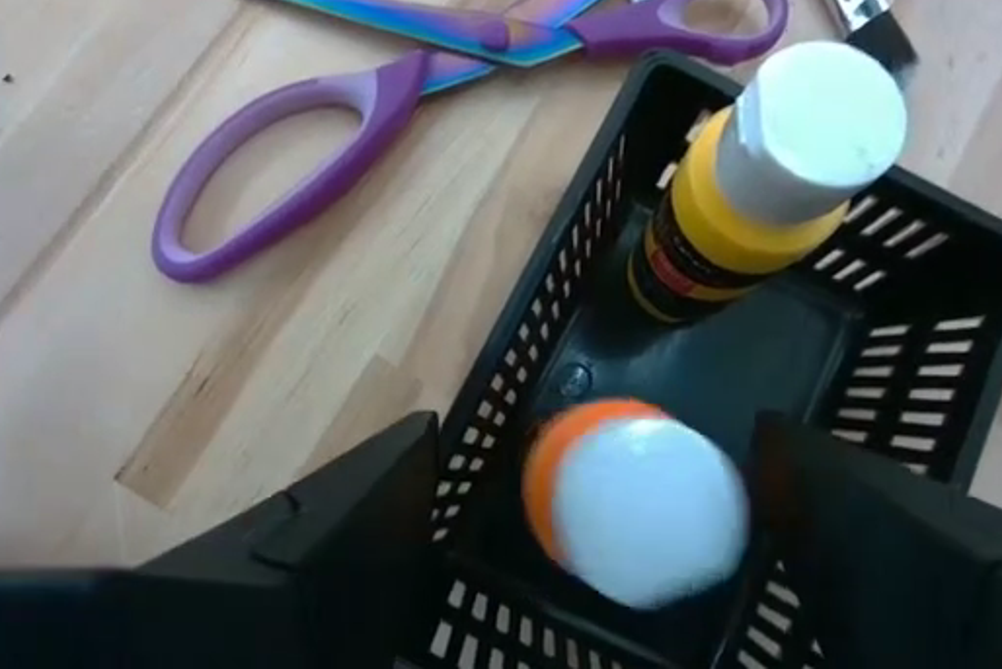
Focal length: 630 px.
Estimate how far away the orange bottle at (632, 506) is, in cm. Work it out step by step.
Physical span ≈ 2.6 cm
Endpoints: (585, 582), (684, 425)
Apparent span = √((684 − 585)² + (582 − 425)²) = 186 px
Depth = focal length × physical span / apparent span = 630 × 2.6 / 186 = 8.8 cm
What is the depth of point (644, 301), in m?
0.187
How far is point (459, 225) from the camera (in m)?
0.195
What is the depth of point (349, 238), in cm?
19.1
